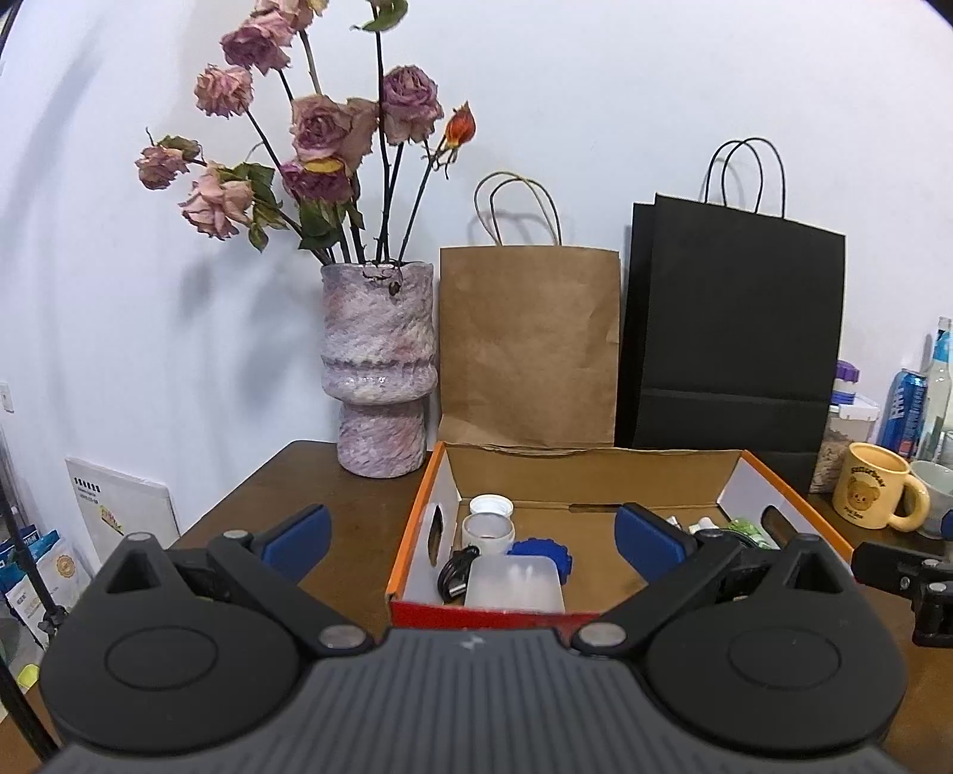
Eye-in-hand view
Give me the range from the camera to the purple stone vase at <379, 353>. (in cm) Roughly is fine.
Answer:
45 centimetres
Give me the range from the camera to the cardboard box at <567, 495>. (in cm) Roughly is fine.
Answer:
45 centimetres
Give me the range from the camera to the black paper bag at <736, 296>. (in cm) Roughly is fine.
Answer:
40 centimetres
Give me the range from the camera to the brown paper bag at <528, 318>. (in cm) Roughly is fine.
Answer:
49 centimetres
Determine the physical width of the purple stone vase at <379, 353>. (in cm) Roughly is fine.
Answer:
13 centimetres
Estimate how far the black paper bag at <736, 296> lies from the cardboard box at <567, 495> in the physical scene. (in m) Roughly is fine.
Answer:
0.28 metres
